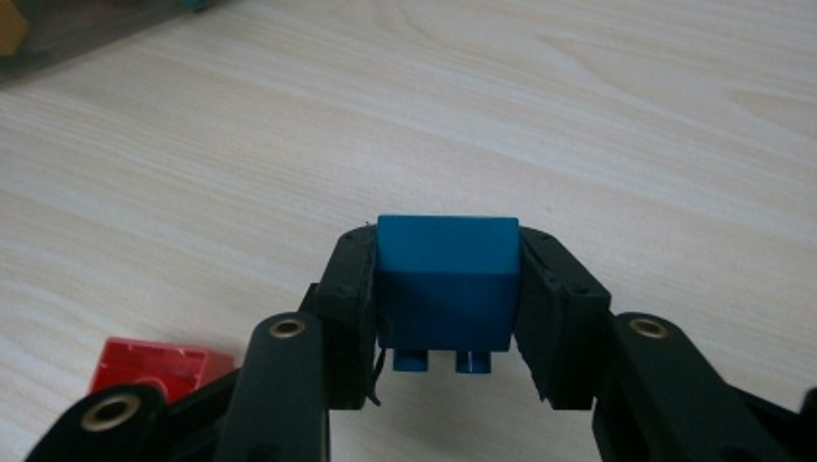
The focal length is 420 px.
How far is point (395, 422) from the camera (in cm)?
13.4
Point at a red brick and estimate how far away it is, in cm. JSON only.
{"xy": [153, 368], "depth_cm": 12.9}
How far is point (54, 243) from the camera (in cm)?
15.9
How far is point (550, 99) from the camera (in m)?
0.184
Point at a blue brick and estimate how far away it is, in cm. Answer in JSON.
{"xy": [444, 276], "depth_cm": 9.0}
